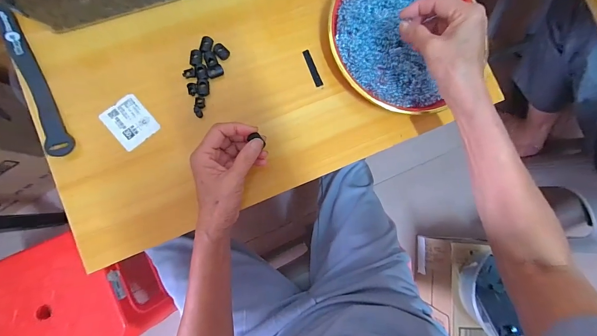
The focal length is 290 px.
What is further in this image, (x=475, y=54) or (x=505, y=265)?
(x=505, y=265)

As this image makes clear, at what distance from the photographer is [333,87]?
391 mm

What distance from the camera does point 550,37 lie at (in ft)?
2.040

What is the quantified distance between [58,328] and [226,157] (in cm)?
53.5

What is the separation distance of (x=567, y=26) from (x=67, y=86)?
882 millimetres

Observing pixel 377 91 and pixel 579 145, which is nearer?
pixel 377 91

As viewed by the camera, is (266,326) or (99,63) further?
(266,326)

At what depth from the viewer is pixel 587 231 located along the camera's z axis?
2.452ft

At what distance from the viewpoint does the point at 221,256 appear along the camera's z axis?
316 mm

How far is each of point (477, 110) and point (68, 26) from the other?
0.483 m

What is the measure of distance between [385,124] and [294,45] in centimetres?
16.4

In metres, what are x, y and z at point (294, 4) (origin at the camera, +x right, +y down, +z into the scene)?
(-0.006, -0.226, 0.395)

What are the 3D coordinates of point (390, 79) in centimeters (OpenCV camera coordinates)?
(12.4, -11.9, 38.3)

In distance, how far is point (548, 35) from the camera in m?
0.625

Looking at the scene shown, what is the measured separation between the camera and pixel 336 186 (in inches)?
23.87

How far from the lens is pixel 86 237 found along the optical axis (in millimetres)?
327

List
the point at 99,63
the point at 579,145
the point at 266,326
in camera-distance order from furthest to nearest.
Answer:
the point at 579,145 → the point at 266,326 → the point at 99,63

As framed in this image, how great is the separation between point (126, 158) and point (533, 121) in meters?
0.957

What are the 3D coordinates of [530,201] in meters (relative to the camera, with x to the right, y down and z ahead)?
(0.240, 0.035, 0.294)

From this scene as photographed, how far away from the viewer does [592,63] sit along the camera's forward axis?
0.562m

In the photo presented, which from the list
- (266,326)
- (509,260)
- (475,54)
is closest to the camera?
(475,54)

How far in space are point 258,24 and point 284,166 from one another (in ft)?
0.649

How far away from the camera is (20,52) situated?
34.1 centimetres
